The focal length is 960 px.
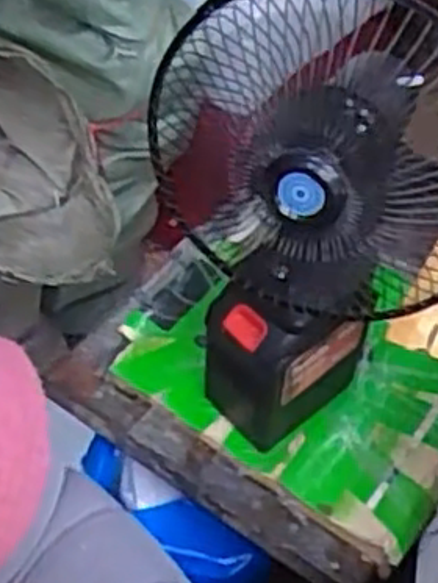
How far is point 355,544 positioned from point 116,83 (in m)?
0.727

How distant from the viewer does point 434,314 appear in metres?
0.571

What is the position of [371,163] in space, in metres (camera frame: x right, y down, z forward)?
(0.091, -0.076, 0.564)

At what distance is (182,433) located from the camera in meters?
0.770

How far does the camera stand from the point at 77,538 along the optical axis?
35.4 cm

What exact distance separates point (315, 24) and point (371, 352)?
360 mm

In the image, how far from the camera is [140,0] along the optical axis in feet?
3.775

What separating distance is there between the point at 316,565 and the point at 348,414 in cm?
12.9

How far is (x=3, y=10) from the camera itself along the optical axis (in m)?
1.268

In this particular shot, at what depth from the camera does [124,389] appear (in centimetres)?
80.0

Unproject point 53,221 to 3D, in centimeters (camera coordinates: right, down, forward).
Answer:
(-20.2, -8.7, 117.0)

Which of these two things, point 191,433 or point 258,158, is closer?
point 258,158

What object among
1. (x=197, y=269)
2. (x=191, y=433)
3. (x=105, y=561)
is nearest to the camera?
(x=105, y=561)

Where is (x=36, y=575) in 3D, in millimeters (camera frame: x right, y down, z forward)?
(-63, 99, 347)

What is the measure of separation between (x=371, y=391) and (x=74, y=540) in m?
0.486

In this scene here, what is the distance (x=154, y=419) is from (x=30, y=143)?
1.838 feet

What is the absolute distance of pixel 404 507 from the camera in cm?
73.6

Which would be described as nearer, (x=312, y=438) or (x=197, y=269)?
(x=312, y=438)

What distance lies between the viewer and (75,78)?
1.246 metres

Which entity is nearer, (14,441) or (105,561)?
(14,441)

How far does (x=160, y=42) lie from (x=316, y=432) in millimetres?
724

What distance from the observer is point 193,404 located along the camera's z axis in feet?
2.580

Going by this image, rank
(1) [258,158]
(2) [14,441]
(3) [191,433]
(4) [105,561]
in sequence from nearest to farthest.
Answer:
1. (2) [14,441]
2. (4) [105,561]
3. (1) [258,158]
4. (3) [191,433]
